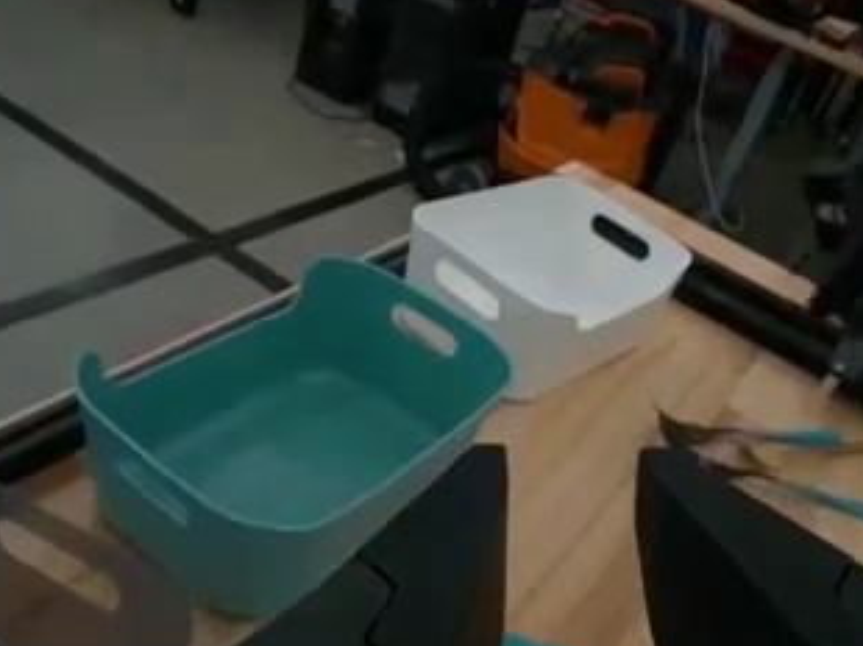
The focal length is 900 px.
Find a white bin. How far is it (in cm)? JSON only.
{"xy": [544, 263], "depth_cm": 74.3}
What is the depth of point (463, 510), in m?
0.09
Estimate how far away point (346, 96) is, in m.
3.27
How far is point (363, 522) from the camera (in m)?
0.40
